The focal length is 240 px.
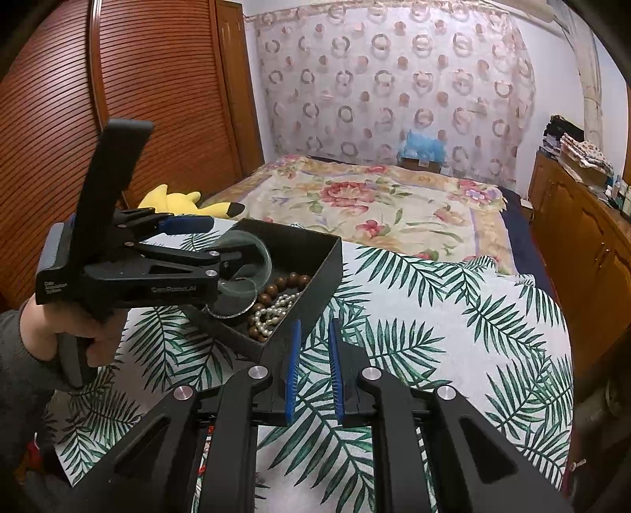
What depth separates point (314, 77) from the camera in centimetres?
157.5

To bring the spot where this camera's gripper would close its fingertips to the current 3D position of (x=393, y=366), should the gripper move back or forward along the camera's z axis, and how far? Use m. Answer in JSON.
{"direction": "forward", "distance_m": 0.056}

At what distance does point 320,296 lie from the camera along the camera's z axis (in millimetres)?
215

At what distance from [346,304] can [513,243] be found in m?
0.874

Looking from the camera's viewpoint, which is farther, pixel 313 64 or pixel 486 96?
pixel 313 64

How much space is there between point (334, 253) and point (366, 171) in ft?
3.845

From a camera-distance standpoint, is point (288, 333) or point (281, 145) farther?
point (281, 145)

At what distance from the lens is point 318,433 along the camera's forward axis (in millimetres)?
151

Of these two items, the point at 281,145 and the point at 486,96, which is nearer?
the point at 486,96

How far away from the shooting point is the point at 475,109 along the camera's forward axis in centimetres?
122.3

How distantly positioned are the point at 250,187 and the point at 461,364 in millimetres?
1147

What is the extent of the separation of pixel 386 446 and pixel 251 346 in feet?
0.443

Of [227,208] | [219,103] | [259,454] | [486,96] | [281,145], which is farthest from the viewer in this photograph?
[281,145]

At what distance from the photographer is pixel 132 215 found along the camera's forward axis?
0.546ft

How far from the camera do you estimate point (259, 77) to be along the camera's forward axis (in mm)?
1720

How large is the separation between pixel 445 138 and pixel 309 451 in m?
2.042

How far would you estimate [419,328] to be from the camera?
208 millimetres

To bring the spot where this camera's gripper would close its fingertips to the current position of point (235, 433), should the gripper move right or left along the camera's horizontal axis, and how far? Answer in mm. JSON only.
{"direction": "left", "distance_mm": 23}

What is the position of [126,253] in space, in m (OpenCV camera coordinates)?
(-0.114, -0.008, 0.115)

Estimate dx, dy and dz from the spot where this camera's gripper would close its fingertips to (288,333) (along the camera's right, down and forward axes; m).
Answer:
(-0.020, 0.012, 0.041)

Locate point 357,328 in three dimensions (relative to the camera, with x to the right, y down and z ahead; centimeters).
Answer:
(4.0, 5.8, 21.9)

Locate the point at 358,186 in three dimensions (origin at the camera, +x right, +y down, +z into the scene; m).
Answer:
(0.210, -0.384, 1.115)

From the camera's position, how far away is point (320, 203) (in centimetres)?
101.5

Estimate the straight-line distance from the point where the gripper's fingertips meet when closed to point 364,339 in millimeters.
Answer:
95

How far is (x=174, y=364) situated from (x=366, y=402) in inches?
8.50

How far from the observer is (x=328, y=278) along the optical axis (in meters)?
0.222

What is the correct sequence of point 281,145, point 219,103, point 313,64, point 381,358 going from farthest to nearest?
point 281,145 → point 313,64 → point 219,103 → point 381,358
